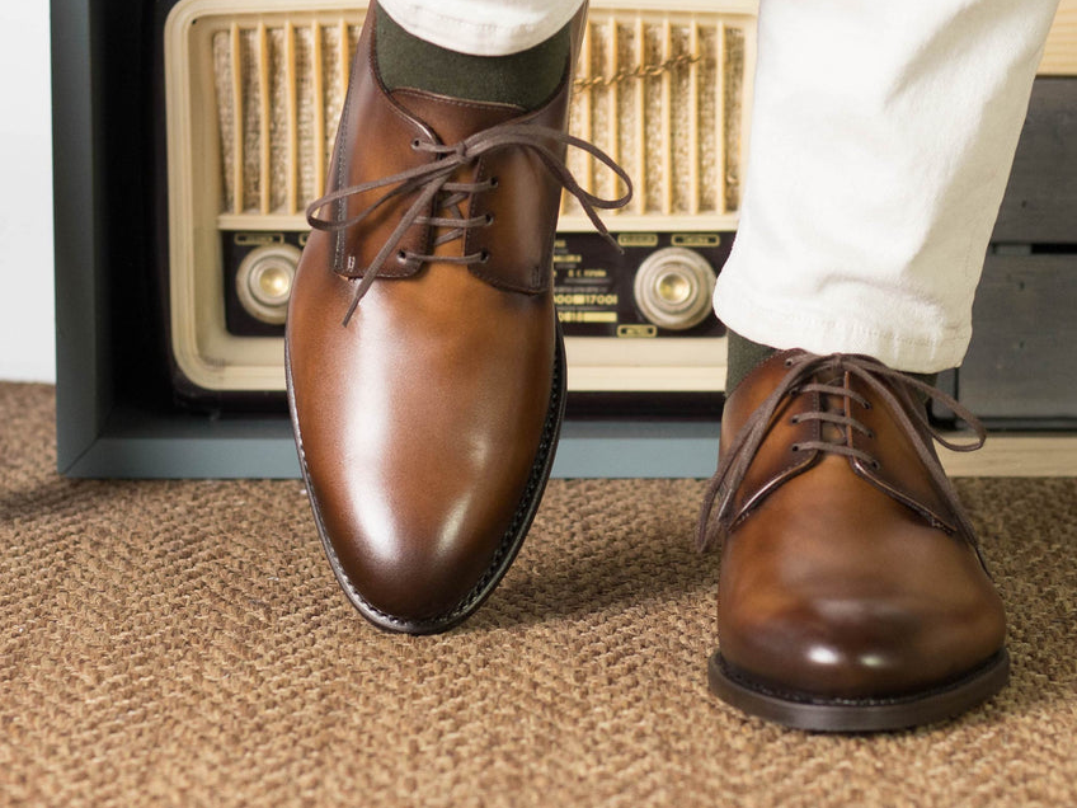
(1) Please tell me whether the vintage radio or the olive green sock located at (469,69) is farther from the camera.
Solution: the vintage radio
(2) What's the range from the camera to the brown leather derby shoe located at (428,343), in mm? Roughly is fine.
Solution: 853 millimetres
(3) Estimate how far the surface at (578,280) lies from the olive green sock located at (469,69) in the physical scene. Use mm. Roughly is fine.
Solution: 287 millimetres
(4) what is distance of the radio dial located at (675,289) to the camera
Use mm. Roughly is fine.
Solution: 1107 millimetres
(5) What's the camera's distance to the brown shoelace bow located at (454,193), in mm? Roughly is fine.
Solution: 857 millimetres
